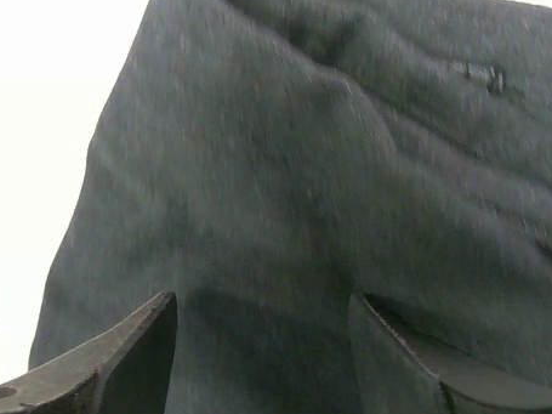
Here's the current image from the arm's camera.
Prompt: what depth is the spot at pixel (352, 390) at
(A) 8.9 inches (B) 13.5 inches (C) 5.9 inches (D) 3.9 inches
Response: C

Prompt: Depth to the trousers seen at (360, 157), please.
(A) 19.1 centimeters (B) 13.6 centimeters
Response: B

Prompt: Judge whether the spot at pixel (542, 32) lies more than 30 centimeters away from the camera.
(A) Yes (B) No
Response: B

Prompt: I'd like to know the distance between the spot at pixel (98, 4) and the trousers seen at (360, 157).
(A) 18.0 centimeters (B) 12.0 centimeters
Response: B

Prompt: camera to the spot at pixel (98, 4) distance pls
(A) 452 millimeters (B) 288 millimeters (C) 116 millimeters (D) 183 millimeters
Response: D

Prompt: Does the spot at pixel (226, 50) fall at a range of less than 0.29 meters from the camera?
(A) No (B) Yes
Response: B

